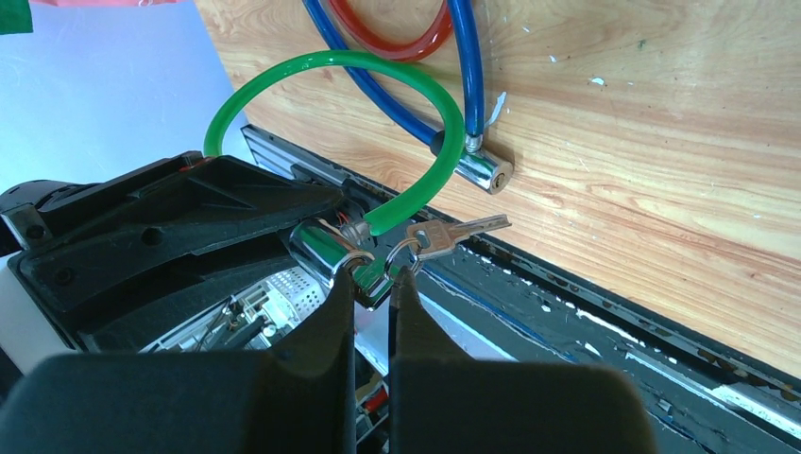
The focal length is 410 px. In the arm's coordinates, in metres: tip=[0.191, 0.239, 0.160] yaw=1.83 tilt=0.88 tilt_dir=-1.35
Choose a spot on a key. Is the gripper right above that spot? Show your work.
Key: at (437, 234)
Spot straight below the gripper: (429, 244)
Error right in the image ≈ 0.002 m
Error up in the image ≈ 0.008 m
Image right, in the arm's axes = (cos(yaw), sin(yaw)) = (cos(1.83), sin(1.83)) = (-0.256, 0.967)
Image up, in the arm's axes = (-sin(yaw), cos(yaw)) = (-0.967, -0.256)
Move = error right × image right + error up × image up = 0.002 × (-0.256, 0.967) + 0.008 × (-0.967, -0.256) = (-0.008, 0.000) m
Target = tip + move = (0.191, 0.239) + (-0.008, 0.000) = (0.183, 0.239) m
Distance to move = √((-0.008)² + 0.000²) = 0.008 m
Lined up (within 0.02 m)? 0.008 < 0.02, so yes
